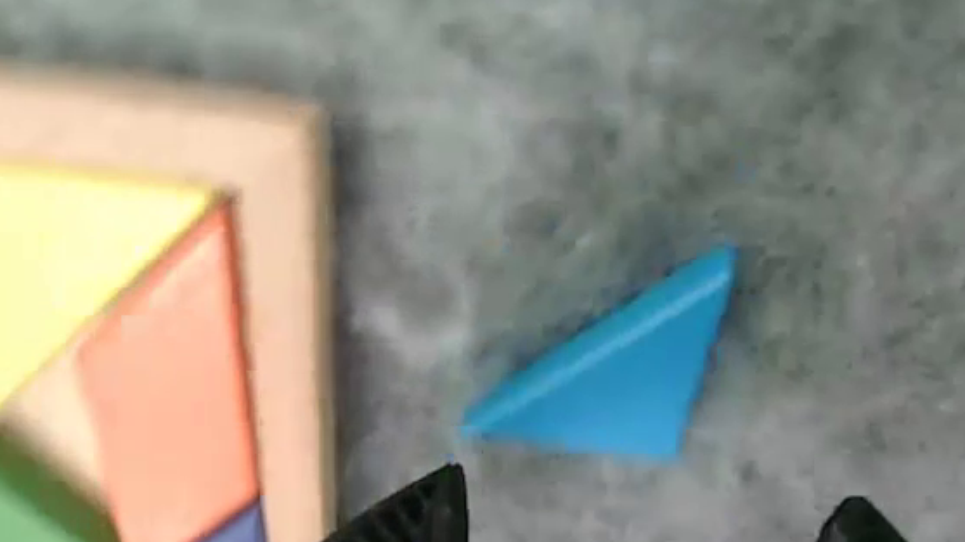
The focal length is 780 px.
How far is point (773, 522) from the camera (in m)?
0.141
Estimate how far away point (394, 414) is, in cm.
13.2
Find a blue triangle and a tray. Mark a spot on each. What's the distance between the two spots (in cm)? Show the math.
Blue triangle: pixel (622, 381), depth: about 11.7 cm
Tray: pixel (300, 269), depth: about 10.8 cm
Difference in the image plane: about 4.8 cm
Depth difference = 11.7 - 10.8 = 0.9 cm
Total distance = sqrt(difference in the image plane^2 + depth difference^2) = sqrt(4.8^2 + 0.9^2) = 4.9 cm
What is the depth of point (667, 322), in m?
0.111
